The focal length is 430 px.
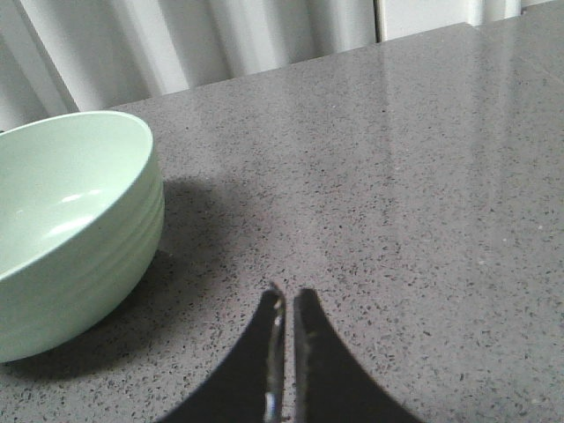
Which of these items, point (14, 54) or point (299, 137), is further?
point (14, 54)

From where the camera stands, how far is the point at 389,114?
43.6cm

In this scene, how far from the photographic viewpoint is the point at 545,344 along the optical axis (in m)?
0.215

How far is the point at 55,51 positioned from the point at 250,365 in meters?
0.629

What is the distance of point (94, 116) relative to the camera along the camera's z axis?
329mm

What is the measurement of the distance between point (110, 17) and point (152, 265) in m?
0.410

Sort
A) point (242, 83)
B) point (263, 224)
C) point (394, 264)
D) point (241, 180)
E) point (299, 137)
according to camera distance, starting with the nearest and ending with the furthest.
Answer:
point (394, 264) → point (263, 224) → point (241, 180) → point (299, 137) → point (242, 83)

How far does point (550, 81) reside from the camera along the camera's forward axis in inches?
16.46

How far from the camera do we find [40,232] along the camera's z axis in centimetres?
35.1

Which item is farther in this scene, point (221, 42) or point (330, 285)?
point (221, 42)

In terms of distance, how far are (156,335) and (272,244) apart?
9.9 centimetres

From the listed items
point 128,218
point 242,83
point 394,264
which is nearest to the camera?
point 128,218

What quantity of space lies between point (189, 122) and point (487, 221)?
1.172 feet

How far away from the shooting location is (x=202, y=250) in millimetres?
327

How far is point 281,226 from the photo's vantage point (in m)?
0.329

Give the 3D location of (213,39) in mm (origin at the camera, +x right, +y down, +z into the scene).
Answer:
(-101, -228, 607)

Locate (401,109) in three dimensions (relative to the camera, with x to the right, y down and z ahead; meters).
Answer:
(0.117, -0.094, 0.437)

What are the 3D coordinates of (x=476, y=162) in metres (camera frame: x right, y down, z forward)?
(0.151, -0.031, 0.343)

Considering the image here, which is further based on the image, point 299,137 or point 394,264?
point 299,137

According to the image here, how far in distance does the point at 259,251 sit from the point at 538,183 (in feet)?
0.669

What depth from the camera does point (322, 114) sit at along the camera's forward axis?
1.532 feet

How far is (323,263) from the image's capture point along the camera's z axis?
28.9 centimetres

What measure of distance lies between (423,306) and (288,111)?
30.2 centimetres
